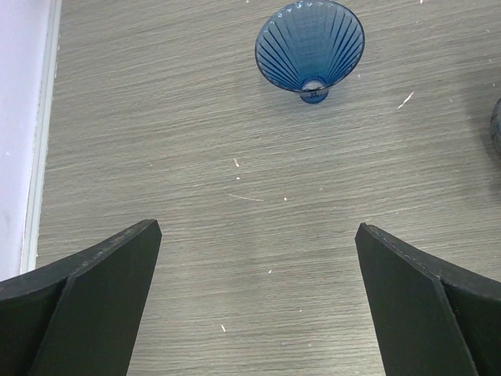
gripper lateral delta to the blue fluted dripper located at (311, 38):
Right 51 millimetres
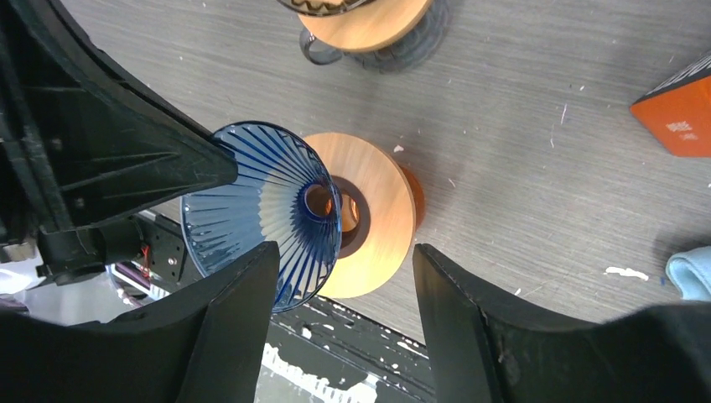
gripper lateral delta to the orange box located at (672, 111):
Right 217 millimetres
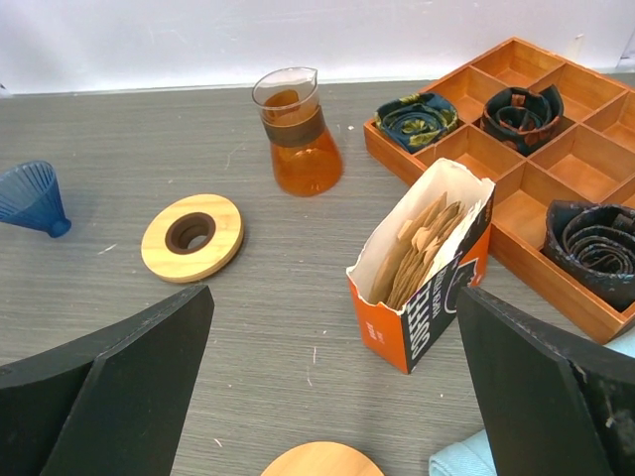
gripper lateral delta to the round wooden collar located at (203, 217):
Left 157 millimetres
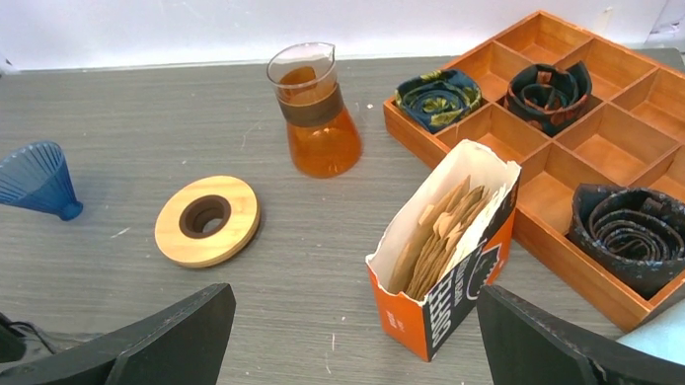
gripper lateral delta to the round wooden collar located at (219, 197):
Left 159 millimetres
